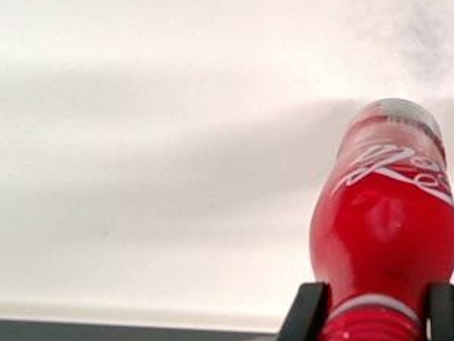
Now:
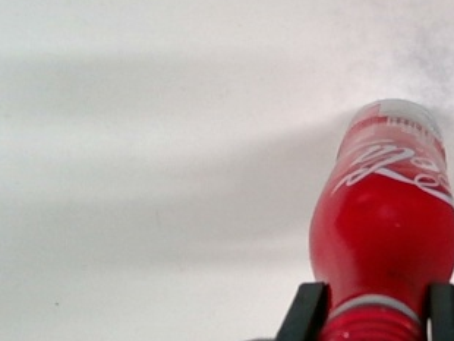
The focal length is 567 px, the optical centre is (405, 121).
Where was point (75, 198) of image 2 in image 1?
[124, 143]
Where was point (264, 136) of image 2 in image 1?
[284, 93]
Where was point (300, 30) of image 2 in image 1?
[317, 3]
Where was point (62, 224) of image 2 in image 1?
[112, 165]
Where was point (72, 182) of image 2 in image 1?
[122, 129]
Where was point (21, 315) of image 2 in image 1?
[75, 243]
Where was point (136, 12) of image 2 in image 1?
out of view
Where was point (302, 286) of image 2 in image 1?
on the gripper
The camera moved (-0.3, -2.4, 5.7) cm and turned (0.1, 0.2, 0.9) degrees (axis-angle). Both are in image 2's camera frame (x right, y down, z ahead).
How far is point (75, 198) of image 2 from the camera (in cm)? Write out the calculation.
Match in image 1: (124, 143)
Lens distortion: small
With the camera's turn undone = (124, 143) rotated by (-0.1, -0.2, -0.9) degrees = (122, 148)
Disparity in y = 148 - 198 = -50 px
Pixels from centre = 148 - 121 = 27 px
Depth = (focal length × move down - pixels from centre × move ahead) / disparity = (567 × (-2.4) - 27 × 5.7) / (-50) = (-1360.8 - 153.9) / (-50) = -1514.7 / (-50) = 30.3 cm
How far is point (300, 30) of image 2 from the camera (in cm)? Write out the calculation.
Match in image 1: (317, 3)
Lens distortion: small
With the camera's turn undone = (317, 3) rotated by (-0.1, -0.2, -0.9) degrees = (313, 5)
Disparity in y = 5 - 30 = -25 px
Pixels from centre = 5 - 121 = -116 px
Depth = (focal length × move down - pixels from centre × move ahead) / disparity = (567 × (-2.4) - (-116) × 5.7) / (-25) = (-1360.8 - (-661.2)) / (-25) = -699.6 / (-25) = 28.0 cm
